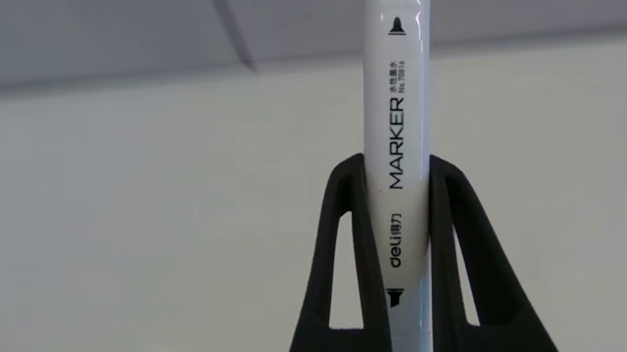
1. Estimate the true distance between point <176, 241> and point <288, 172>. Roughly is fine.
10 centimetres
2. Not the pixel distance, the real one: how far is point <401, 208> from point <505, 101>? Roughly is fine.
Straight line: 31 centimetres.
3. Along the viewing direction, how far away is the black marker at <396, 142>? Roughly is fine.
It's roughly 11 centimetres from the lens.
4. Give me the range from the camera to point <288, 172>. Roughly is fine.
Close to 39 centimetres.
5. The black marker at <396, 142> from point <297, 50>, distance? Roughly is fine.
Around 32 centimetres, point to point.
6. Say how far point <540, 217> is from point <466, 9>. Roughly is fine.
The distance is about 17 centimetres.
7. From where this photo was taken, how far away is point <540, 217>? Roughly is fine.
About 34 centimetres.
8. Point <297, 50> closer than 21 centimetres to the lens? Write 1 for yes and 0 for no.
0
